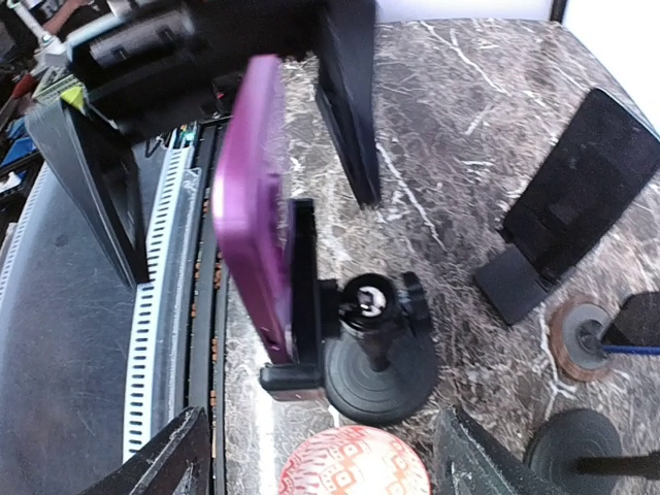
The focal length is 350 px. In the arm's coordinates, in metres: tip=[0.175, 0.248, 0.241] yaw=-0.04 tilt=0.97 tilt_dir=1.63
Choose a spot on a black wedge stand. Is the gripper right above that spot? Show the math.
Black wedge stand: at (578, 201)
Spot straight below the gripper: (354, 429)
Offset right in the image ≈ 0.171 m
Offset up in the image ≈ 0.128 m
Image right, in the arm's axes = (cos(yaw), sin(yaw)) = (cos(-0.04), sin(-0.04)) = (0.999, -0.040)
Image up, in the arm's axes = (-sin(yaw), cos(yaw)) = (0.040, 0.999)
Move = offset right × image right + offset up × image up = 0.171 × (0.999, -0.040) + 0.128 × (0.040, 0.999) = (0.176, 0.121) m
New position = tip + move = (0.175, 0.248) + (0.176, 0.121) = (0.351, 0.369) m
Length of the move = √(0.176² + 0.121²) = 0.214 m
Lined up (within 0.02 m)? 0.214 ≥ 0.02, so no
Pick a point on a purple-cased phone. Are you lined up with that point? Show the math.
Purple-cased phone: at (251, 201)
Spot straight below the gripper: (354, 429)
Offset right in the image ≈ -0.002 m
Offset up in the image ≈ 0.032 m
Image right, in the arm's axes = (cos(yaw), sin(yaw)) = (cos(-0.04), sin(-0.04)) = (0.999, -0.040)
Image up, in the arm's axes = (-sin(yaw), cos(yaw)) = (0.040, 0.999)
Move = offset right × image right + offset up × image up = -0.002 × (0.999, -0.040) + 0.032 × (0.040, 0.999) = (-0.001, 0.032) m
New position = tip + move = (0.175, 0.248) + (-0.001, 0.032) = (0.174, 0.280) m
Length of the move = √((-0.001)² + 0.032²) = 0.032 m
Lined up (within 0.02 m)? 0.032 ≥ 0.02, so no
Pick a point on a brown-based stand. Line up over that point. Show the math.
Brown-based stand: at (583, 335)
Spot straight below the gripper: (354, 429)
Offset right in the image ≈ 0.235 m
Offset up in the image ≈ 0.061 m
Image right, in the arm's axes = (cos(yaw), sin(yaw)) = (cos(-0.04), sin(-0.04)) = (0.999, -0.040)
Image up, in the arm's axes = (-sin(yaw), cos(yaw)) = (0.040, 0.999)
Move = offset right × image right + offset up × image up = 0.235 × (0.999, -0.040) + 0.061 × (0.040, 0.999) = (0.237, 0.052) m
New position = tip + move = (0.175, 0.248) + (0.237, 0.052) = (0.412, 0.300) m
Length of the move = √(0.237² + 0.052²) = 0.243 m
Lined up already (within 0.02 m)? 0.243 ≥ 0.02, so no
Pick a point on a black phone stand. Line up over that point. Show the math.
Black phone stand: at (377, 373)
Spot straight below the gripper: (354, 429)
Offset right in the image ≈ 0.020 m
Offset up in the image ≈ 0.051 m
Image right, in the arm's axes = (cos(yaw), sin(yaw)) = (cos(-0.04), sin(-0.04)) = (0.999, -0.040)
Image up, in the arm's axes = (-sin(yaw), cos(yaw)) = (0.040, 0.999)
Move = offset right × image right + offset up × image up = 0.020 × (0.999, -0.040) + 0.051 × (0.040, 0.999) = (0.022, 0.050) m
New position = tip + move = (0.175, 0.248) + (0.022, 0.050) = (0.197, 0.298) m
Length of the move = √(0.022² + 0.050²) = 0.055 m
Lined up already (within 0.02 m)? 0.055 ≥ 0.02, so no
